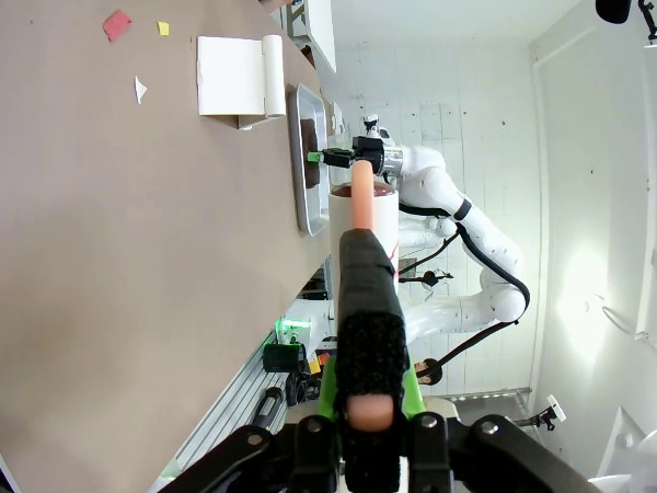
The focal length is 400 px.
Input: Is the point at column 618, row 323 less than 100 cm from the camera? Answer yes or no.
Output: no
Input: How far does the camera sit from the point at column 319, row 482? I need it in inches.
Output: 3.1 in
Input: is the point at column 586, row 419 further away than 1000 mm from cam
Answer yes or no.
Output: yes
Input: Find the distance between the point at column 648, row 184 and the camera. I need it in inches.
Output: 68.4 in
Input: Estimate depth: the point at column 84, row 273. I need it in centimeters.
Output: 25.3 cm
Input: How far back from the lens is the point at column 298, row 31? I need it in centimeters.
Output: 143.2 cm
